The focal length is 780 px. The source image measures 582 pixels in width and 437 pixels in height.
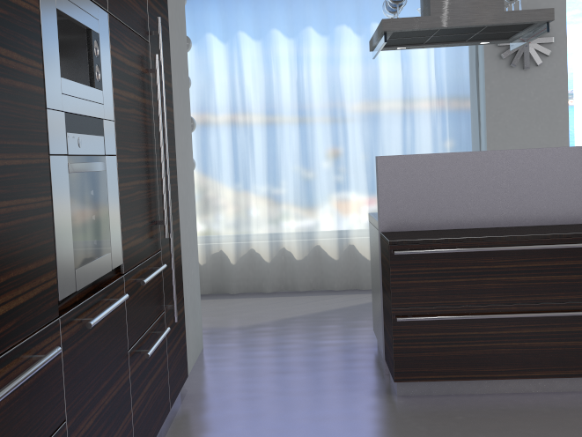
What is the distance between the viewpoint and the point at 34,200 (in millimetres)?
2022

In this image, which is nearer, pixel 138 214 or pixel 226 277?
pixel 138 214

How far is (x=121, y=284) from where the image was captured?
2947mm

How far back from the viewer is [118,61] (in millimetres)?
3041

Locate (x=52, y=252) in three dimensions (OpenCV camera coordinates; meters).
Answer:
(-0.67, 0.09, 2.15)

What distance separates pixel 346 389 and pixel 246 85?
3.90 m

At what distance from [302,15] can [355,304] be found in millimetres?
2785

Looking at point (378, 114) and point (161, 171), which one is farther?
point (378, 114)

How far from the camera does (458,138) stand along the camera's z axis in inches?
295

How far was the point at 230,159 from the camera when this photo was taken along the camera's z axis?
24.7 ft

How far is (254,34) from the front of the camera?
24.4 ft

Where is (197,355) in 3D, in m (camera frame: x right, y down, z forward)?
(-0.63, 0.92, 5.26)

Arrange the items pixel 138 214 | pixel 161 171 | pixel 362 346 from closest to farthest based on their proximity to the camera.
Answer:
pixel 138 214
pixel 161 171
pixel 362 346

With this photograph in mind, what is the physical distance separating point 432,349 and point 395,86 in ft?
12.5

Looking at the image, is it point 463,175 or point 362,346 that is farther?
point 362,346

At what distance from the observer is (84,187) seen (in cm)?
250

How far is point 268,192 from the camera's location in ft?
24.7

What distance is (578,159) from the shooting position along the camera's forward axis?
15.1 ft

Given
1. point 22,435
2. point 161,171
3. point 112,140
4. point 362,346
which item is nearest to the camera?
point 22,435

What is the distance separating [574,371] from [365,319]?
2270 millimetres

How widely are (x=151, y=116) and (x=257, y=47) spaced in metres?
3.97

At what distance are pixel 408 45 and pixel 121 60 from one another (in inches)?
108

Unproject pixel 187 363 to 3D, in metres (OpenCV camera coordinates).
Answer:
(-0.64, 0.90, 4.83)
